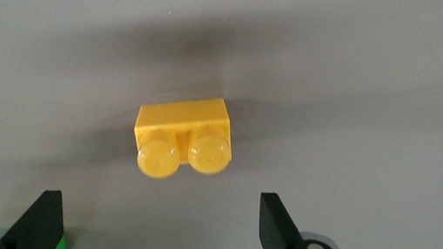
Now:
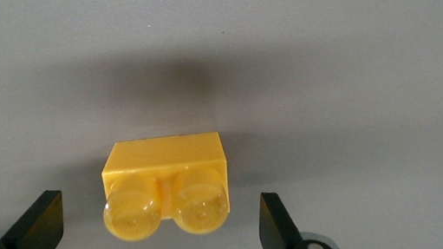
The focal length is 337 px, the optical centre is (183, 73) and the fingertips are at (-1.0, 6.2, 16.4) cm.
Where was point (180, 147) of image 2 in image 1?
[193, 109]
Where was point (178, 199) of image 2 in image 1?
[192, 148]
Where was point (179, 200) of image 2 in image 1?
[193, 149]
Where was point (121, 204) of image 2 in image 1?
[150, 151]
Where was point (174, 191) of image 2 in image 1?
[190, 143]
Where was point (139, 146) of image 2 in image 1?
[160, 108]
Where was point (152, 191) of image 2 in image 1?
[172, 142]
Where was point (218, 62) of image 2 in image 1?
[225, 39]
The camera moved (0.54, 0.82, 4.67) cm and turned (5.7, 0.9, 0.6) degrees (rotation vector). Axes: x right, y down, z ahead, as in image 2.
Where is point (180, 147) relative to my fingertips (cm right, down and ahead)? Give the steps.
Match in image 1: (193, 109)
Lens distortion: small
Without the rotation = (193, 109) rotated by (-5.7, -0.9, -0.6) degrees = (188, 143)
Disparity in x = 188 - 180 = 8 px, too small to triangulate
Depth: about 18.7 cm
Right of the camera = (x - centre x) * depth / focal length = (180 - 183) * 18.7 / 337 = -0.2 cm
Down from the camera = (y - centre y) * depth / focal length = (147 - 73) * 18.7 / 337 = 4.1 cm
From the fingertips = (right, down, depth) - fingertips = (-0.2, 4.1, 18.7) - (-1.0, 6.2, 16.4) = (0.8, -2.1, 2.3) cm
Between the fingers? no
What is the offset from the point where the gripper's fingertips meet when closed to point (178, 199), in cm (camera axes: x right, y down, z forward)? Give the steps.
Match in image 1: (192, 148)
Lens distortion: small
Without the rotation = (192, 148) rotated by (-5.7, -0.9, -0.6) degrees = (188, 184)
Disparity in y = 184 - 199 = -15 px
Pixels from centre = 184 - 73 = 111 px
Depth = (focal length * move down - pixels from centre * move ahead) / disparity = (337 * 0.82 - 111 * 4.67) / (-15) = (276.34 - 518.37) / (-15) = -242.03 / (-15) = 16.1 cm
Right of the camera = (x - centre x) * depth / focal length = (178 - 183) * 16.1 / 337 = -0.2 cm
Down from the camera = (y - centre y) * depth / focal length = (199 - 73) * 16.1 / 337 = 6.0 cm
From the fingertips = (right, down, depth) - fingertips = (-0.2, 6.0, 16.1) - (-1.0, 6.2, 16.4) = (0.8, -0.2, -0.3) cm
Between the fingers? yes
